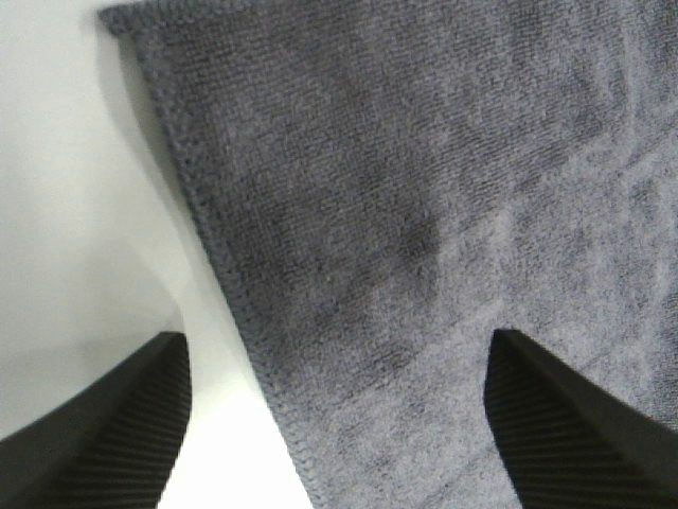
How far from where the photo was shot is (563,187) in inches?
6.59

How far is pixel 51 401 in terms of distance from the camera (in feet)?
0.367

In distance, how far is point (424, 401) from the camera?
0.534 feet

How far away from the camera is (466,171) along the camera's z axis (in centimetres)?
14.8

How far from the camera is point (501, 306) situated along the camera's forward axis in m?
0.169

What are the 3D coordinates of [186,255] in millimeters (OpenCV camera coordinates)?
(-34, 5, 117)

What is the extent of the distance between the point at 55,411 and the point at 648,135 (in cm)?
19.1

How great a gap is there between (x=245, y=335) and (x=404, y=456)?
0.237 feet

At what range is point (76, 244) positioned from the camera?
0.348 feet

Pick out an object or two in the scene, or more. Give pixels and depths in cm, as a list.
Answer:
- towel (424,212): 14.5 cm

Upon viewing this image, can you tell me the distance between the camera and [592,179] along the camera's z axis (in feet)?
0.570

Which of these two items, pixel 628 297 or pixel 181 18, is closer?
pixel 181 18

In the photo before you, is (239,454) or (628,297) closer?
(239,454)

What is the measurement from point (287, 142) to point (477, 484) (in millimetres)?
140

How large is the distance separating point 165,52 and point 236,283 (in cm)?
5.3

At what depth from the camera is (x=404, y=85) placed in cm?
13.2

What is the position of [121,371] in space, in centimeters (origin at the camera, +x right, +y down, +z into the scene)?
(-3.9, 2.5, 9.6)

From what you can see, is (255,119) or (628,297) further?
(628,297)
